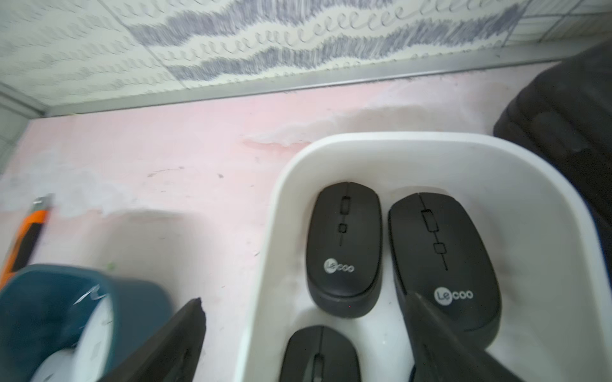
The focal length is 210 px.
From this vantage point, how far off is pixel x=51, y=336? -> 0.218 m
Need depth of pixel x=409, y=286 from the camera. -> 0.139 m
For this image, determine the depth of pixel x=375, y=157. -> 0.156 m
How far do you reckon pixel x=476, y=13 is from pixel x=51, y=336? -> 0.508 m
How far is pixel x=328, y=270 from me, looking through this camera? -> 0.153 m
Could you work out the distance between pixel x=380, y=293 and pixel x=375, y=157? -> 0.098 m
